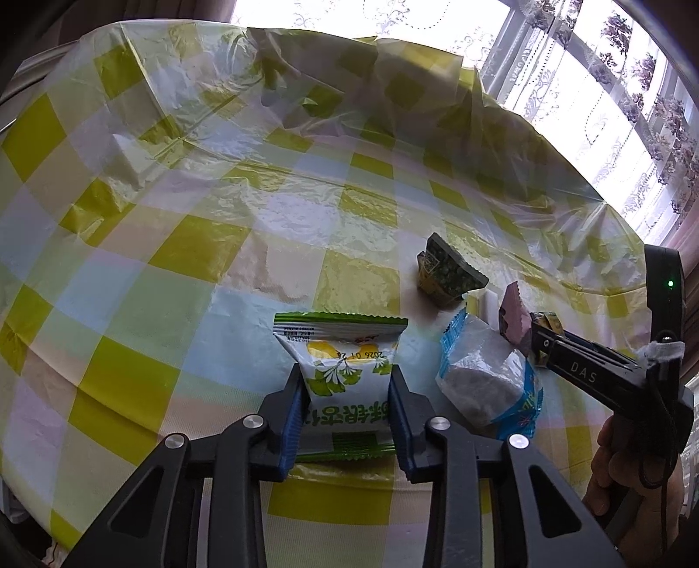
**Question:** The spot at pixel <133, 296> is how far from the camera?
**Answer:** Approximately 12.2 centimetres.

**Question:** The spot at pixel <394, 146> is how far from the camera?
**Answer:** Approximately 37.1 centimetres.

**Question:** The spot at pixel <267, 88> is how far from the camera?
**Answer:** Approximately 29.0 centimetres.

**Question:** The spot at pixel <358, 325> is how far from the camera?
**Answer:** Approximately 11.9 centimetres.

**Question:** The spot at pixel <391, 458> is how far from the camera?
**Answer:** Approximately 11.5 centimetres.

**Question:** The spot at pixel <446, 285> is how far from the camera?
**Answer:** Approximately 16.9 centimetres.

